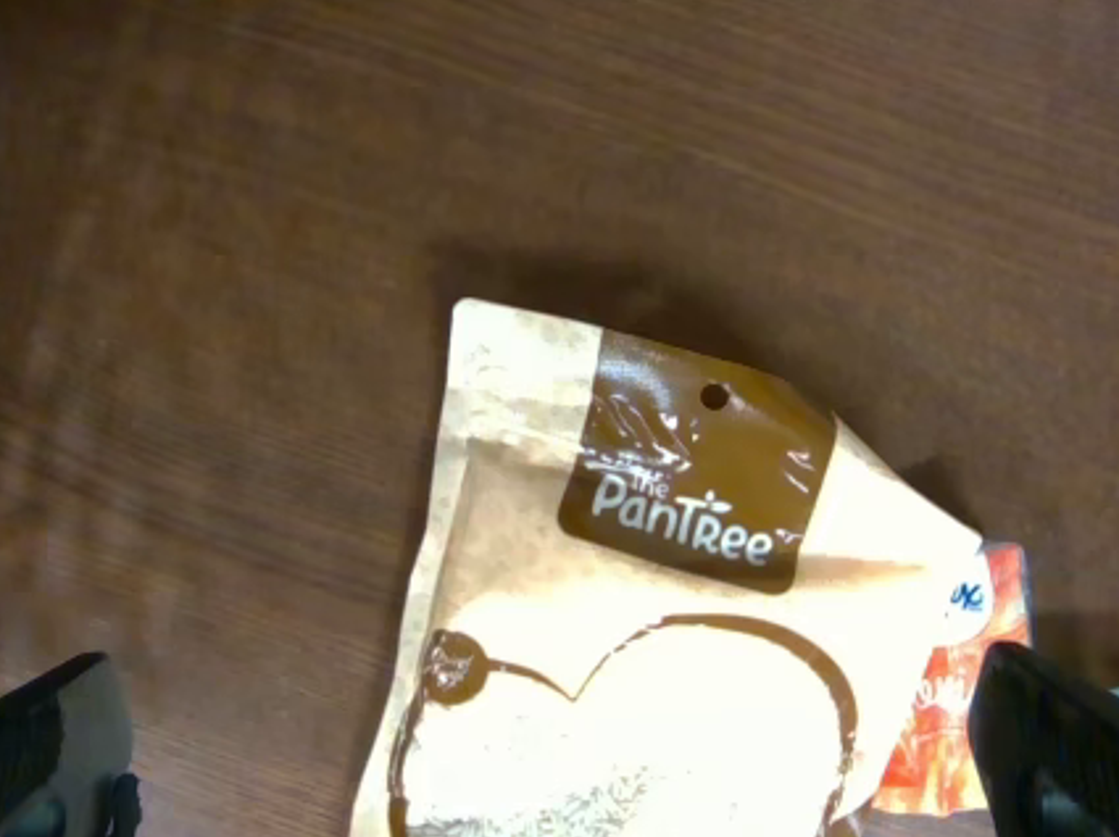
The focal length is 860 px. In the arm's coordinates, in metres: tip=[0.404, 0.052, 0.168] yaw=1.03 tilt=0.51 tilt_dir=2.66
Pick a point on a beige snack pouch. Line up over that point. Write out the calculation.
Beige snack pouch: pixel (685, 567)
Spot straight below the gripper: (569, 537)
Error right in the image ≈ 0.033 m
Error up in the image ≈ -0.008 m
Image right, in the arm's axes = (cos(yaw), sin(yaw)) = (cos(1.03), sin(1.03)) = (0.515, 0.857)
Image up, in the arm's axes = (-sin(yaw), cos(yaw)) = (-0.857, 0.515)
Move = error right × image right + error up × image up = 0.033 × (0.515, 0.857) + (-0.008) × (-0.857, 0.515) = (0.024, 0.024) m
Goal = tip + move = (0.404, 0.052) + (0.024, 0.024) = (0.428, 0.076) m
Distance to move = √(0.024² + 0.024²) = 0.034 m
Lined up before moving (within 0.02 m)? 0.034 ≥ 0.02, so no
